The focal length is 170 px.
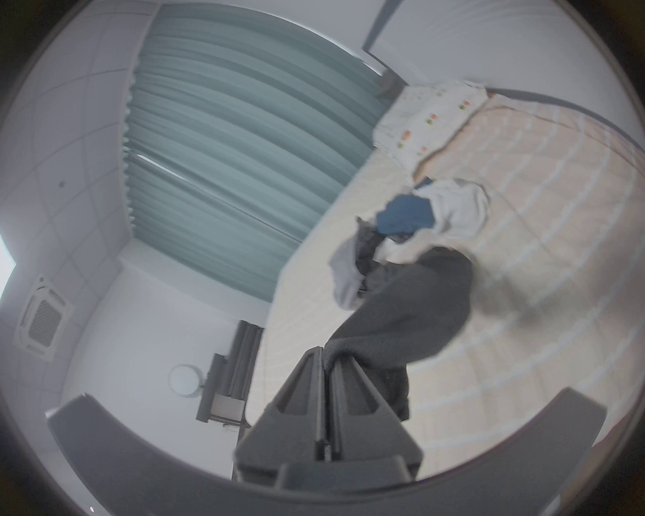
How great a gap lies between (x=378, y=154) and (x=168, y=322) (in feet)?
11.352

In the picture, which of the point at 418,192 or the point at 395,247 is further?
the point at 395,247

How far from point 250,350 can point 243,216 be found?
2.007m

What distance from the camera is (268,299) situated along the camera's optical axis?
297.4 centimetres

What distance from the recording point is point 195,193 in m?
1.576

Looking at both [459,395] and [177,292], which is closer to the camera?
[459,395]

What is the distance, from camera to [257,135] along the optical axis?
1209 mm

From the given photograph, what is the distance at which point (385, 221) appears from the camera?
476mm

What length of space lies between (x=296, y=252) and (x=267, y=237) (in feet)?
1.755

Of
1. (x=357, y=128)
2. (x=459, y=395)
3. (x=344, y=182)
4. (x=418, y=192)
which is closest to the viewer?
(x=459, y=395)

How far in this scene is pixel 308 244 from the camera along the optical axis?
1.418 metres

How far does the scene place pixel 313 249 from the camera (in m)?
1.218

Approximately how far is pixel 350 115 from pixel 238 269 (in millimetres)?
2354

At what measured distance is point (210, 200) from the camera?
5.373 feet

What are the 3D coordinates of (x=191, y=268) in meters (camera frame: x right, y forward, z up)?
(-2.206, 2.525, -0.165)

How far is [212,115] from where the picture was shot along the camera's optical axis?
3.468 ft

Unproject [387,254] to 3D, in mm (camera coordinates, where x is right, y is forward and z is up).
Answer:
(205, 524, 12)

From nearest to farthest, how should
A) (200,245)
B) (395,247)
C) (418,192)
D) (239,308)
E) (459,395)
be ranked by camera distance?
(459,395), (418,192), (395,247), (200,245), (239,308)

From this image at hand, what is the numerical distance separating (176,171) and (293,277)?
169.9 cm

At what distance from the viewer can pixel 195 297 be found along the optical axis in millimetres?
2348

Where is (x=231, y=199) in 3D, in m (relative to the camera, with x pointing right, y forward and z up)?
(-0.949, 1.640, 0.614)

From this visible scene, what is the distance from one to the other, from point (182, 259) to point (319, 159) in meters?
2.646

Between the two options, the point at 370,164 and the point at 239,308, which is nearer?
the point at 370,164
